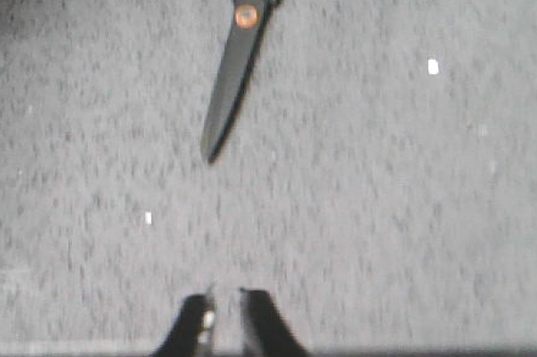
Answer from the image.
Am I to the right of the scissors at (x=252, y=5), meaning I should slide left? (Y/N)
N.
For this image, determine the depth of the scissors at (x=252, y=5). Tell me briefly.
11.6 in.
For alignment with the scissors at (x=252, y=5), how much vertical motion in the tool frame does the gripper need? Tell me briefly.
About 1.8 in up.
